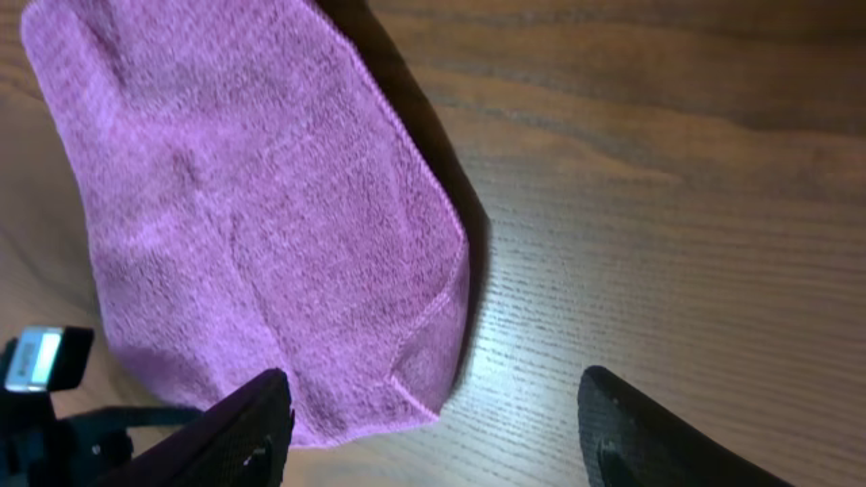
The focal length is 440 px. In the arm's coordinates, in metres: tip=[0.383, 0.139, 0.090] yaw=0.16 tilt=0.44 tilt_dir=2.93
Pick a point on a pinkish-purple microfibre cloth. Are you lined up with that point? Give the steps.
Pinkish-purple microfibre cloth: at (278, 236)
Where the gripper would land: (527, 265)
Gap right in the image ≈ -0.135 m
Gap up in the image ≈ -0.003 m
Image right, in the arm's axes = (cos(yaw), sin(yaw)) = (cos(0.16), sin(0.16)) = (0.987, 0.159)
Image up, in the arm's axes = (-sin(yaw), cos(yaw)) = (-0.159, 0.987)
Move = gap right * image right + gap up * image up = -0.135 * (0.987, 0.159) + (-0.003) * (-0.159, 0.987) = (-0.133, -0.024) m
Target = tip + move = (0.383, 0.139) + (-0.133, -0.024) = (0.250, 0.115) m
Length of the move = sqrt((-0.133)^2 + (-0.024)^2) = 0.135 m
Lined up (within 0.02 m)? 0.135 >= 0.02, so no
